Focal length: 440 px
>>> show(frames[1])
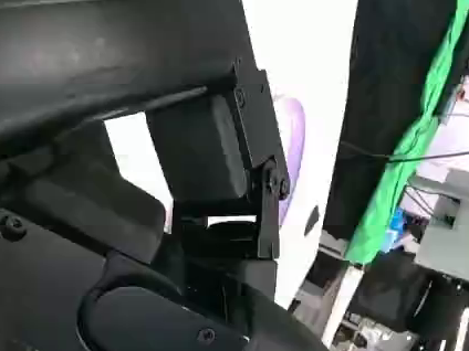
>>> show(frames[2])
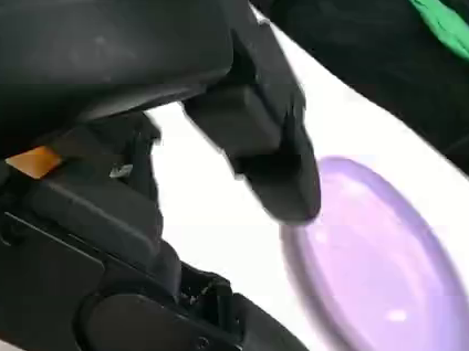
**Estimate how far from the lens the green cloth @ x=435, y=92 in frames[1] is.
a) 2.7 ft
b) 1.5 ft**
a)

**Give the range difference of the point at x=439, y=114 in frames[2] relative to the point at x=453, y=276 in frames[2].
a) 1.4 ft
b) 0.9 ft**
a)

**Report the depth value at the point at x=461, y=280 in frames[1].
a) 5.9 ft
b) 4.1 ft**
b)

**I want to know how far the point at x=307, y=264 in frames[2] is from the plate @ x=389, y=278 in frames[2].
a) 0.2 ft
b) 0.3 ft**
b)

